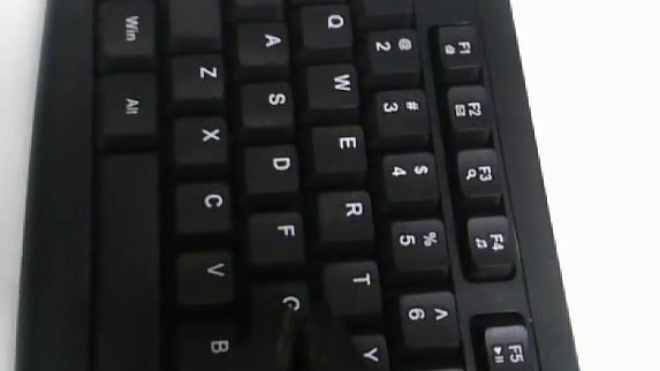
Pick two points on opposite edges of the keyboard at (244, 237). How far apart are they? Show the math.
True size ~ 14.4 cm
Opposite edges: (26, 237), (552, 238)
Size in pixels = sqrt((552 - 26)**2 + (238 - 237)**2) = 526 px
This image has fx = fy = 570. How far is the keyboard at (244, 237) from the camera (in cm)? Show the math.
Depth = focal length * true size / size in pixels = 570 * 14.4 / 526 = 15.6 cm
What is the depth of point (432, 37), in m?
0.17
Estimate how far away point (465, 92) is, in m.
0.16
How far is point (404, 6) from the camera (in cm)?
16.9
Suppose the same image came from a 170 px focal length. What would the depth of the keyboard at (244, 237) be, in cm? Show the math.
Depth = focal length * true size / size in pixels = 170 * 14.4 / 526 = 4.7 cm
